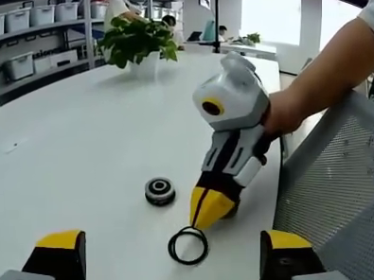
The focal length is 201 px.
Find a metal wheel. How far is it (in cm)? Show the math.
Location: (159, 190)
Endpoints: (145, 198), (173, 185)
Span in pixels = √((173 - 145)² + (198 - 185)²) = 31 px
Physical span ≈ 4.3 cm
Depth = focal length · physical span / span in pixels = 201 · 4.3 / 31 = 27.9 cm
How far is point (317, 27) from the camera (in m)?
3.75
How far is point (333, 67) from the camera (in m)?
0.21
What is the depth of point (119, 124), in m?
0.49
